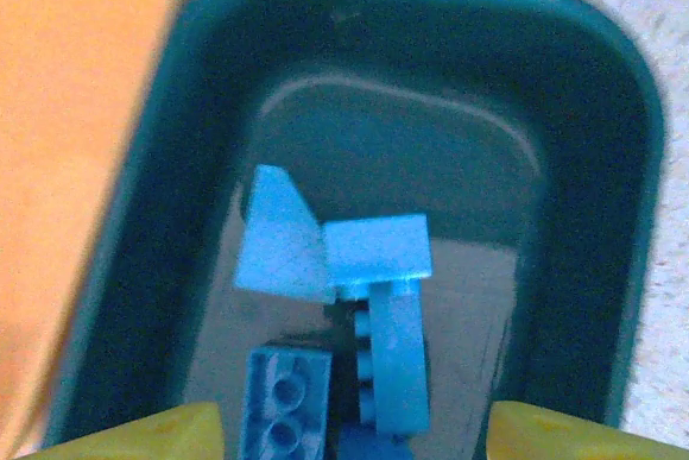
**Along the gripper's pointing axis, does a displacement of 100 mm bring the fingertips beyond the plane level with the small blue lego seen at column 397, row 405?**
yes

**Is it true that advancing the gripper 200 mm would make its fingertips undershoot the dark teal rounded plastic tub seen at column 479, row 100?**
no

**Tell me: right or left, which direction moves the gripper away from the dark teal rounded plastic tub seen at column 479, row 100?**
left

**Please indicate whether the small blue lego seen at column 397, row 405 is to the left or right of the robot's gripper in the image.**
right

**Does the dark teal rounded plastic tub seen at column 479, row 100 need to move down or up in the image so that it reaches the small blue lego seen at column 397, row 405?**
down

